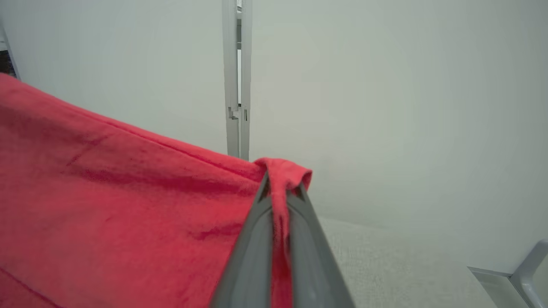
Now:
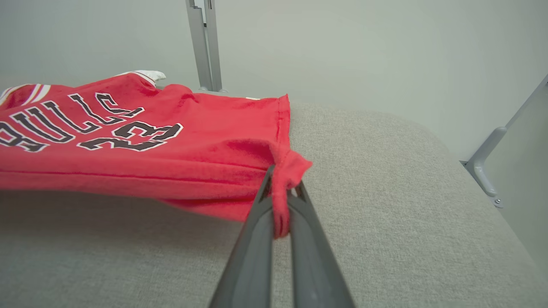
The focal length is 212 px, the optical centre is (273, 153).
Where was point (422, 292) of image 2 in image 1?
out of view
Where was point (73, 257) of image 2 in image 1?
out of view
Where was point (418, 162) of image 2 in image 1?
out of view
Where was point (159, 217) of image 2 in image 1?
out of view
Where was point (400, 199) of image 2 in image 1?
out of view
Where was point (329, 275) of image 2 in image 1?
on the gripper
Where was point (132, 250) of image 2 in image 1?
out of view
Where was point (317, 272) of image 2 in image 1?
on the gripper
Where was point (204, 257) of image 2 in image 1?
out of view
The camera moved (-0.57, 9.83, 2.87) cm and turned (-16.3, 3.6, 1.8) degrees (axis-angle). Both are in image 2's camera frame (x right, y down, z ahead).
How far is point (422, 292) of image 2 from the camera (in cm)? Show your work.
Match in image 1: out of view, so can't triangulate
Depth by eye: about 16.3 cm
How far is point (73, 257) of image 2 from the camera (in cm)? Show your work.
Match in image 1: out of view, so can't triangulate
Depth by eye: about 15.8 cm
